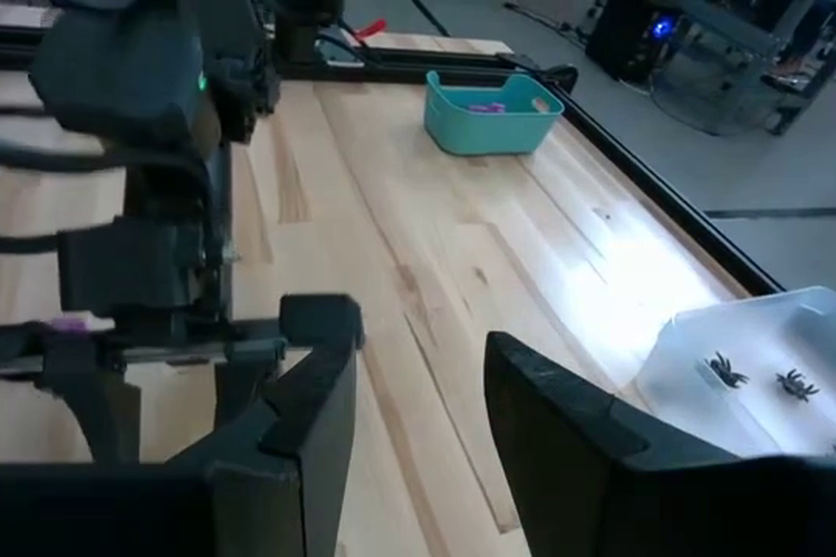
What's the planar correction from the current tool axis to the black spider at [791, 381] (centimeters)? right 31.9 cm and down 16.5 cm
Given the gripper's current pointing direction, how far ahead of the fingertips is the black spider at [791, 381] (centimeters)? approximately 25.0 cm
